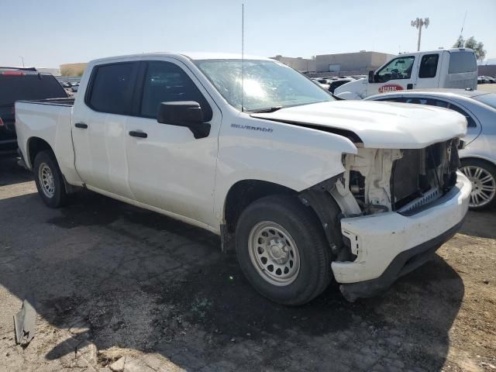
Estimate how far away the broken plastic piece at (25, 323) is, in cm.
321.3
